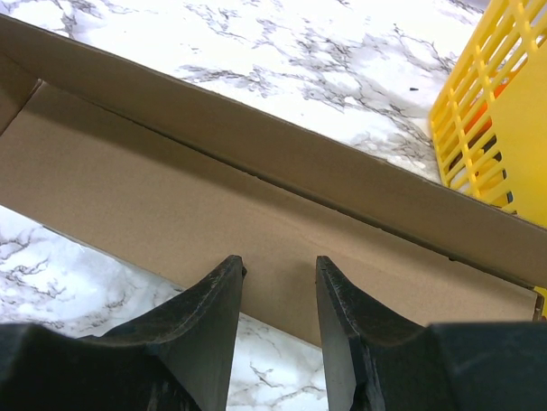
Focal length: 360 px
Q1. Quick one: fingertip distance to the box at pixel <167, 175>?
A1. 6.5cm.

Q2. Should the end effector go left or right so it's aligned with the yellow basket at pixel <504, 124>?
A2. Right.

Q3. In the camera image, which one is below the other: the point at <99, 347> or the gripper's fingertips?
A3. The point at <99, 347>.

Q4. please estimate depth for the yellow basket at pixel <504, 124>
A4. 26.0cm.

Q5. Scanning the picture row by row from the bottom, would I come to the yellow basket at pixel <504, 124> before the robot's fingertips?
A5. No.

